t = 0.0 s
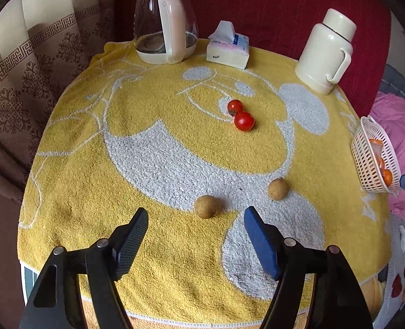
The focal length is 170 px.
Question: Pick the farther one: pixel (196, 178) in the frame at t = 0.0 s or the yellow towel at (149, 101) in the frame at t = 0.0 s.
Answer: the yellow towel at (149, 101) in the frame at t = 0.0 s

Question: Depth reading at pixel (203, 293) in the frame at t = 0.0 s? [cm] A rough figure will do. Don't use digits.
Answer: fourteen centimetres

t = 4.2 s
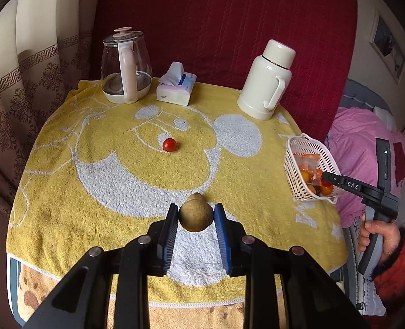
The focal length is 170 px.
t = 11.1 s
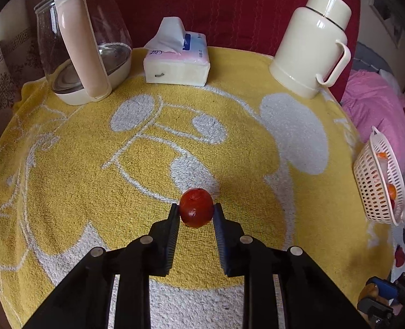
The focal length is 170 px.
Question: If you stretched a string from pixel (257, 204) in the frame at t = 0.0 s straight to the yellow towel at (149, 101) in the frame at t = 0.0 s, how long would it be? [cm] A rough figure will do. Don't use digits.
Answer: twenty-three centimetres

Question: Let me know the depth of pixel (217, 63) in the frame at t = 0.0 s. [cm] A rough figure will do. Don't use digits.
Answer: thirty-three centimetres

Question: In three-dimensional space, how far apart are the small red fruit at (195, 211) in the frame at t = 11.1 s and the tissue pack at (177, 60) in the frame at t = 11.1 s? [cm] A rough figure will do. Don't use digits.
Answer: nineteen centimetres

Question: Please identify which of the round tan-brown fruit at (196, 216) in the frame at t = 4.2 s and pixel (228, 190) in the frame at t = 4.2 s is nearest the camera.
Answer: the round tan-brown fruit at (196, 216) in the frame at t = 4.2 s

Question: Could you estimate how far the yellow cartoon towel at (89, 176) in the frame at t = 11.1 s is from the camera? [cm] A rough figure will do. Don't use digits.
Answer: fourteen centimetres

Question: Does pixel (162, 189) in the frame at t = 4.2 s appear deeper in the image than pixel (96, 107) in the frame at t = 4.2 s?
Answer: no

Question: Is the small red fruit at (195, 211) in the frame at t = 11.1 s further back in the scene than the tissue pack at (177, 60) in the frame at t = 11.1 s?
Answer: no

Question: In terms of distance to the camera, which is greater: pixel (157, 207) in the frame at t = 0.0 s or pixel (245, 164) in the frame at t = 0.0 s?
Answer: pixel (245, 164) in the frame at t = 0.0 s

